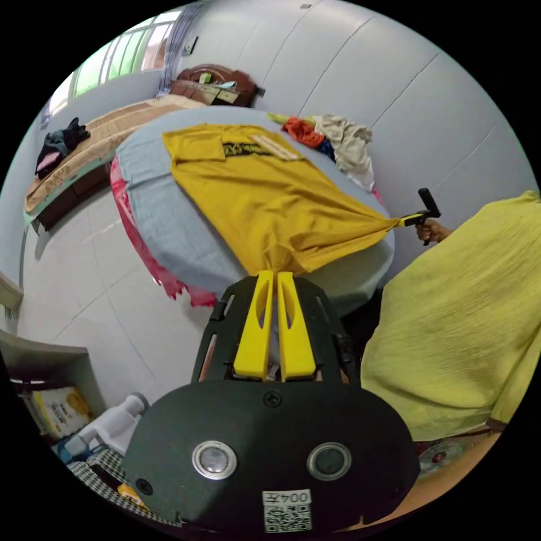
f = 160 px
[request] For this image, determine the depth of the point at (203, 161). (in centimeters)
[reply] 38cm.
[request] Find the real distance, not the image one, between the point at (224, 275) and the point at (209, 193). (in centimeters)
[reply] 21cm.
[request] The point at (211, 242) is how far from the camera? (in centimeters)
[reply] 31cm.
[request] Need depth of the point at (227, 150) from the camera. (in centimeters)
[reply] 44cm.
